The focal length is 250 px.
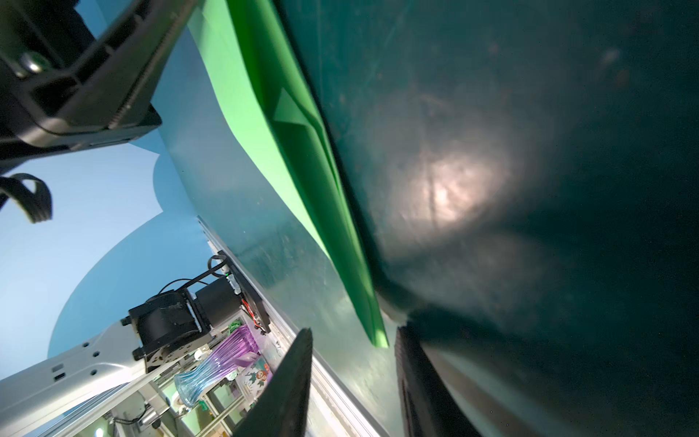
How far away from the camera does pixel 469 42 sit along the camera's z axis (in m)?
0.04

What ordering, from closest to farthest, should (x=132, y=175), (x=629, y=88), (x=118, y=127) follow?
(x=629, y=88)
(x=118, y=127)
(x=132, y=175)

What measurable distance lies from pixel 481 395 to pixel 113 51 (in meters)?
0.17

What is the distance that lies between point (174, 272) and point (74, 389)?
1.365 ft

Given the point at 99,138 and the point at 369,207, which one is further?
the point at 99,138

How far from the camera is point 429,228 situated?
0.07 metres

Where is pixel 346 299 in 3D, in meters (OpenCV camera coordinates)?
(-0.002, 0.045, 0.125)

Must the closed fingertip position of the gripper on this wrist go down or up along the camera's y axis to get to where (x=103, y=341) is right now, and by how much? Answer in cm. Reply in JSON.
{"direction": "down", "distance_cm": 10.7}

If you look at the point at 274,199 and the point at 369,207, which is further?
the point at 274,199

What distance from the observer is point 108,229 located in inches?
21.35

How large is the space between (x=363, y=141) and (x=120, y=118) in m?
0.12

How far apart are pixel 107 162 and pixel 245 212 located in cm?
52.8

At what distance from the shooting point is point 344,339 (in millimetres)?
150

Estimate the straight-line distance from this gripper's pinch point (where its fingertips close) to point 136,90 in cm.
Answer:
13.3

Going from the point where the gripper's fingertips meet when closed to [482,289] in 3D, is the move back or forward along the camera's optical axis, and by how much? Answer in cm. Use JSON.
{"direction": "back", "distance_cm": 3.4}

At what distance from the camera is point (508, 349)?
0.06 metres

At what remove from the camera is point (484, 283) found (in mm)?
59

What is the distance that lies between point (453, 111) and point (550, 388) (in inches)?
2.50

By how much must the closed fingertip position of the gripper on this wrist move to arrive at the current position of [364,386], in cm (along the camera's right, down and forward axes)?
(1.0, 5.7, 5.9)

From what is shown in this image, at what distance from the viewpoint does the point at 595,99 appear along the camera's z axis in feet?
0.11

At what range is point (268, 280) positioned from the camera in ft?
0.84

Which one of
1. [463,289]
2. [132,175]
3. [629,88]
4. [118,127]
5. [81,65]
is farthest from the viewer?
[132,175]

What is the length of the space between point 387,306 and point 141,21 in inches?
5.38

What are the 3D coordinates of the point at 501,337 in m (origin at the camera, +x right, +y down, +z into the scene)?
(0.038, 0.031, 0.061)

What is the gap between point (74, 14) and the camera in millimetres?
88

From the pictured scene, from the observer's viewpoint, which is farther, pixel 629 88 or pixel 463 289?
pixel 463 289

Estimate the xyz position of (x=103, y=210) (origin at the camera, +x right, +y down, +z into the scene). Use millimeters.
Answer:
(-538, 14, 530)
